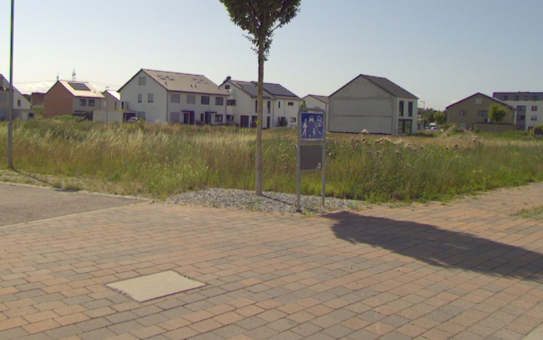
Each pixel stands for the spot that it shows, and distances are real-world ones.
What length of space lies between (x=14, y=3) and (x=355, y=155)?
9665 mm

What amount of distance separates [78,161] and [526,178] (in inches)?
449

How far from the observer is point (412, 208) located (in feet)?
31.2

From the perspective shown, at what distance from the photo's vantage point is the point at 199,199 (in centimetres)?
950

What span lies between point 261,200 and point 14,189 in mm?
4634

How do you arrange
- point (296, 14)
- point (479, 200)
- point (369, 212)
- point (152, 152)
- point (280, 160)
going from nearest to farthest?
1. point (369, 212)
2. point (296, 14)
3. point (479, 200)
4. point (280, 160)
5. point (152, 152)

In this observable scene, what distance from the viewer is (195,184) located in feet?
36.7

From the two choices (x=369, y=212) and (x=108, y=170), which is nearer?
(x=369, y=212)

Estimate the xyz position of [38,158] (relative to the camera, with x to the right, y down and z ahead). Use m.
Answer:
(-6.22, -0.26, 13.88)

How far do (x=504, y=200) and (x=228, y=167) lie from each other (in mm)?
5363

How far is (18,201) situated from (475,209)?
7.66 metres

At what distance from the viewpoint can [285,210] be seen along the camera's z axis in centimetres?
858

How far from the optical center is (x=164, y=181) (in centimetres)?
1083

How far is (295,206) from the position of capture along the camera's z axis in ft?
29.8

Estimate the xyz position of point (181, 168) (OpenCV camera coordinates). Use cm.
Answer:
(-193, -2, 1156)

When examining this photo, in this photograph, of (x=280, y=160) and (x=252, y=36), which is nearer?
(x=252, y=36)

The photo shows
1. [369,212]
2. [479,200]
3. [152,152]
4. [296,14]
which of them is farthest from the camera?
[152,152]

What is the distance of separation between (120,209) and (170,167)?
3.90 m

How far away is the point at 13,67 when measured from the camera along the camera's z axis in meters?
13.8

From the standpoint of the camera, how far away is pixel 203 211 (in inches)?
324

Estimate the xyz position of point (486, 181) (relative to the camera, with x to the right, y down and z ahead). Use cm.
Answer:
(478, 22, 1345)

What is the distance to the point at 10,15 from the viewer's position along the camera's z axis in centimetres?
1348

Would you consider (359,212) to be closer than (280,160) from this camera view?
Yes
